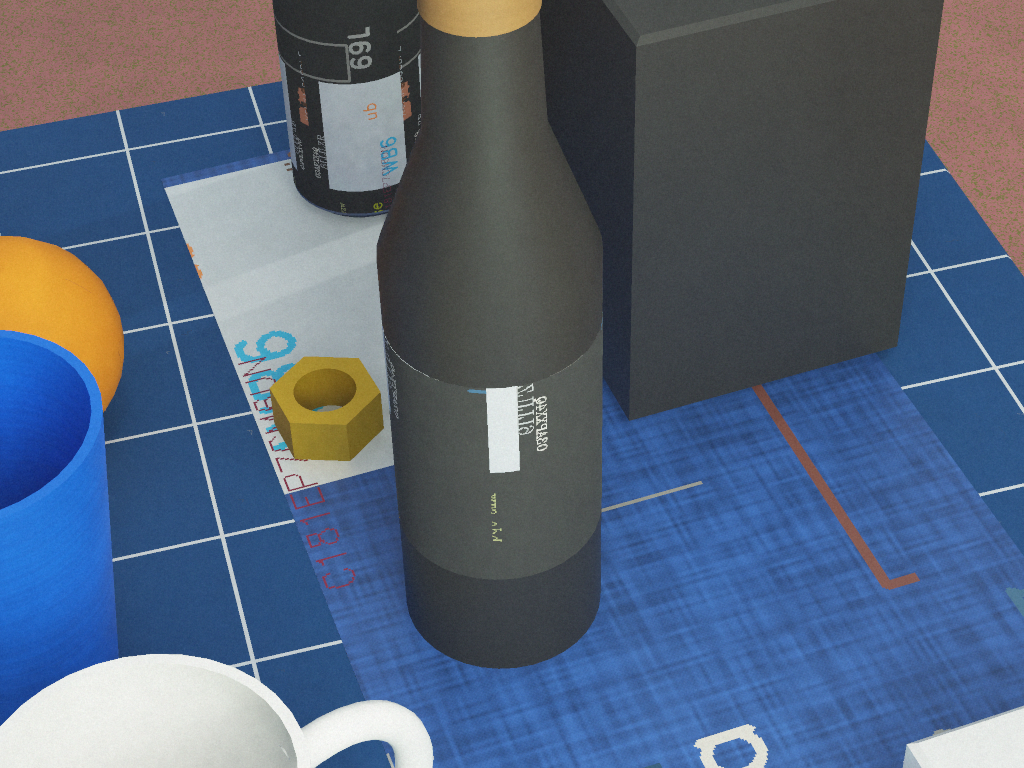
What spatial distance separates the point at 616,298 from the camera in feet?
2.241

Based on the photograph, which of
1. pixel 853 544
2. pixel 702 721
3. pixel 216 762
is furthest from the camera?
pixel 853 544

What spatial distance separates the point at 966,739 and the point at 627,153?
20.2 cm

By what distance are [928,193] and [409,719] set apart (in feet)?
1.159

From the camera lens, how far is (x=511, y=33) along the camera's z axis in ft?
1.637

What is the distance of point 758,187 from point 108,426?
0.232 metres

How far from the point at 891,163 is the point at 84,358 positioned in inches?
10.33

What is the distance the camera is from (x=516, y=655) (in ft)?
2.060

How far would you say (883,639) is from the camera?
63.6cm

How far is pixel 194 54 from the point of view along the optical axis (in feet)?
7.421

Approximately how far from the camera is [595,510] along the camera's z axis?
2.008ft

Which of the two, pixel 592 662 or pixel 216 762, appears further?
pixel 592 662

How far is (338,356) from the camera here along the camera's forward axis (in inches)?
28.92

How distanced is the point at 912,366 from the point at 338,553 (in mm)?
209

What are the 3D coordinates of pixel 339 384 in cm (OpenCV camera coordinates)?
(-5.8, 0.0, 70.9)

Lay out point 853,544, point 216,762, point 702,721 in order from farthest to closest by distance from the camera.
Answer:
point 853,544, point 702,721, point 216,762

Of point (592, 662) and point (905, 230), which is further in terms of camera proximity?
point (905, 230)

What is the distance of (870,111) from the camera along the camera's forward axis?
0.652 metres

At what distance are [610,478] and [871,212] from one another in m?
0.120

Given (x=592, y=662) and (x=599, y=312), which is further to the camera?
(x=592, y=662)

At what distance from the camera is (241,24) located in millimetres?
2302

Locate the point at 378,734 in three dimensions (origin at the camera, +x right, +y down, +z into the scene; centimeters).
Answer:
(-3.3, 8.7, 52.7)

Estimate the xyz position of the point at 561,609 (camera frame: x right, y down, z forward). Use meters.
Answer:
(0.015, 0.066, 0.622)
